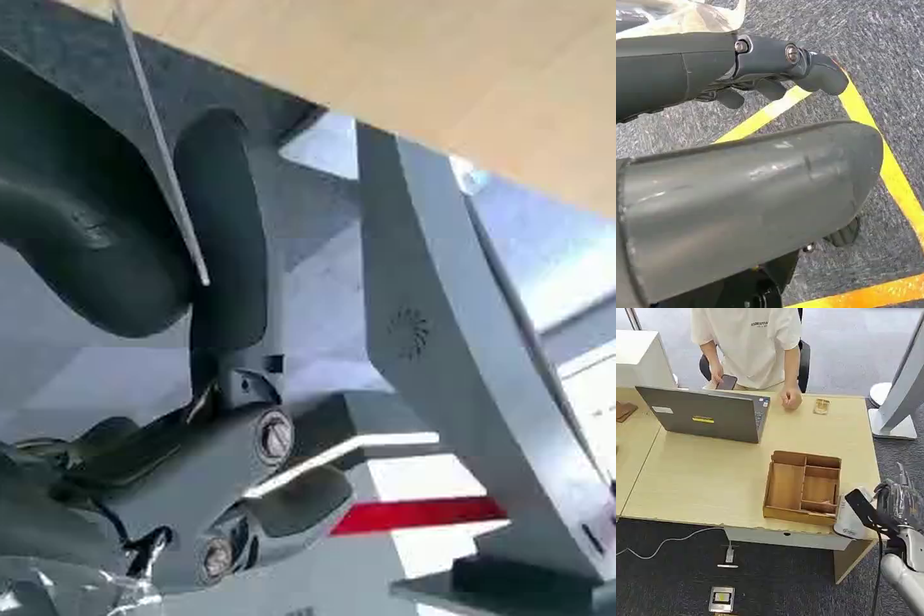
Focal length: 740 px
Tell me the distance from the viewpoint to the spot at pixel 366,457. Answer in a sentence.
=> The z-distance from the camera to the spot at pixel 366,457 is 10.6 feet.
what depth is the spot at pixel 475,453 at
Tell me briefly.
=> The depth of the spot at pixel 475,453 is 4.0 feet.
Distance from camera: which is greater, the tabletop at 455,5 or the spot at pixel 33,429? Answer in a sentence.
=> Between the spot at pixel 33,429 and the tabletop at 455,5, the one that lies farther from the camera is the spot at pixel 33,429.
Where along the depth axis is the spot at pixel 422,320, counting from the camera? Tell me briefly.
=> The spot at pixel 422,320 sits 4.3 feet from the camera.
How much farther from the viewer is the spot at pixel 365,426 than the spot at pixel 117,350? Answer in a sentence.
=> The spot at pixel 365,426 sits deeper in the scene than the spot at pixel 117,350, by 3.3 feet.
